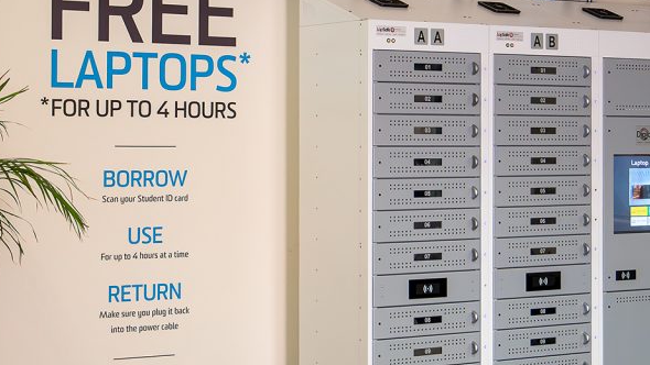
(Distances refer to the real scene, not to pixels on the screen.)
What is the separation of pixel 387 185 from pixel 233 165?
0.72 metres

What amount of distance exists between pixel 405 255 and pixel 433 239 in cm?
15

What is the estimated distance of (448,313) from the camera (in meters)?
5.31

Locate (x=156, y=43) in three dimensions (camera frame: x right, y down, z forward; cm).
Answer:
(-69, -57, 527)

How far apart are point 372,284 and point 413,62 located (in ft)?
2.99

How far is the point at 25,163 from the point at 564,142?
2.33m

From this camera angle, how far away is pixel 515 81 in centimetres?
547

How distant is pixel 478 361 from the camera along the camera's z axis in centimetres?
537

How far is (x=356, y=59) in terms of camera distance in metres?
5.16

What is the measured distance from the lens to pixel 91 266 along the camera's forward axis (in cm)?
512

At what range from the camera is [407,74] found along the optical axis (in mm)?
5198

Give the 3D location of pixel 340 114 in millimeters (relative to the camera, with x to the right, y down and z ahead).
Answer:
(64, -276, 5255)

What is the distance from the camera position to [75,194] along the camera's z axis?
16.6ft

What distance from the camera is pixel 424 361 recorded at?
17.2 feet

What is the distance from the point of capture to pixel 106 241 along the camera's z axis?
515 cm

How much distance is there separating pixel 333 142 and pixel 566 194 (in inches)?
42.7

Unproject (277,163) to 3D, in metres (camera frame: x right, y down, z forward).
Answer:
(-0.21, -0.08, 5.59)

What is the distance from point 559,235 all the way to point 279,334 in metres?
1.29
